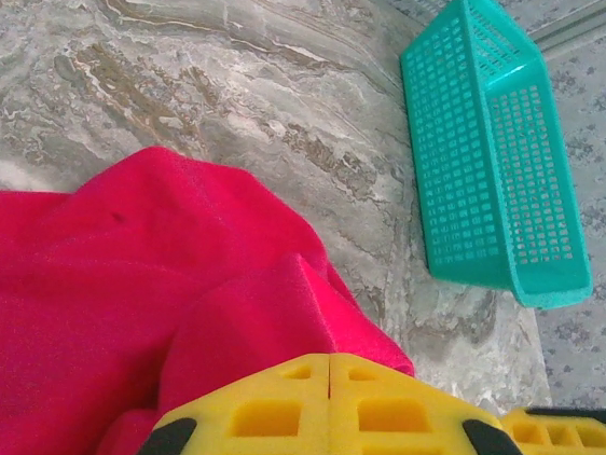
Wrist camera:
**Guess how far the surface at (67, 175) is from the lens.**
Around 23.4 cm.

**Guess how far the surface at (539, 187) is from the lens.**
Around 56.9 cm.

**Guess how far the surface at (284, 93) is from the lens.**
Around 36.1 cm.

**Guess how far the surface at (313, 35) is from the lens.**
Around 40.3 cm.

**Guess how far the surface at (68, 15) is from the lens.**
Around 25.0 cm.

**Guess how far the surface at (401, 383) is from the lens.**
Around 7.5 cm.

